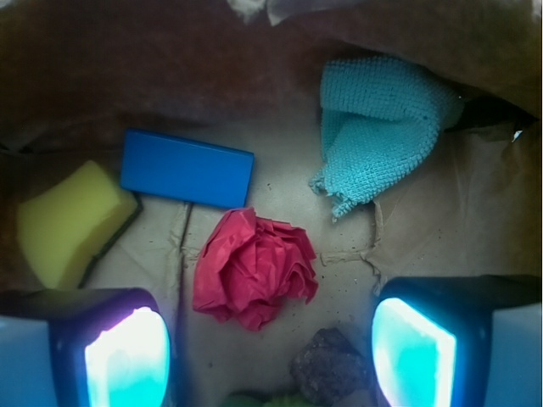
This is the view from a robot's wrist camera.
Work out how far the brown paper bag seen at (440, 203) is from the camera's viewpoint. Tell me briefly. It's 5.7 in away.
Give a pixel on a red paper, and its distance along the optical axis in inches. (254, 267), 4.0 in
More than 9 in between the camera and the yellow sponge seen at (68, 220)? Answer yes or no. No.
